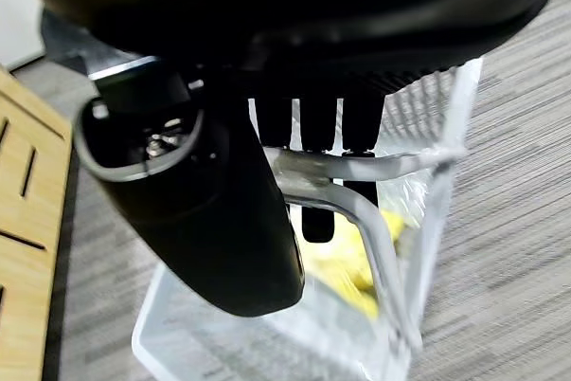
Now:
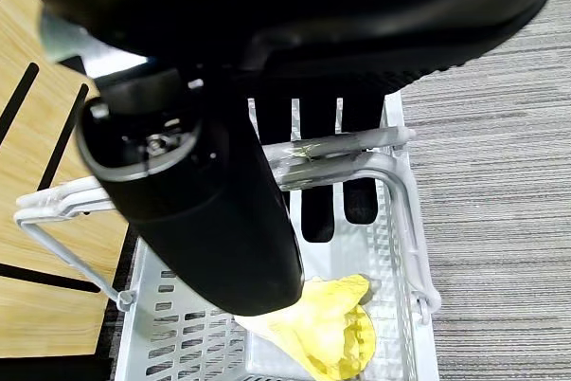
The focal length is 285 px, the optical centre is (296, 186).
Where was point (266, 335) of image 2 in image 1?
out of view
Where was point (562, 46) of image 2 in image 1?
hidden
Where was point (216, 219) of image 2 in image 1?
on the gripper
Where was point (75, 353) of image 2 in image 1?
out of view
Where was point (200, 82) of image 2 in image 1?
on the gripper
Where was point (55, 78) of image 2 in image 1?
out of view
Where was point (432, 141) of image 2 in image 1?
hidden
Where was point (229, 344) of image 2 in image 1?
out of view
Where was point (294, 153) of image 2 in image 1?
moved
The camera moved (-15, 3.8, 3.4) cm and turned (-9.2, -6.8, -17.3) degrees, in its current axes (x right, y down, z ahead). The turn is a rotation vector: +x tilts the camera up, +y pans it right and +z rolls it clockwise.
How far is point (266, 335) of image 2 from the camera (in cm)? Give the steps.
Match in image 1: out of view, so can't triangulate
Depth by eye ≈ 33.3 cm
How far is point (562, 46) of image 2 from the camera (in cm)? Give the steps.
Match in image 1: hidden, so can't triangulate
Depth by eye ≈ 75.6 cm
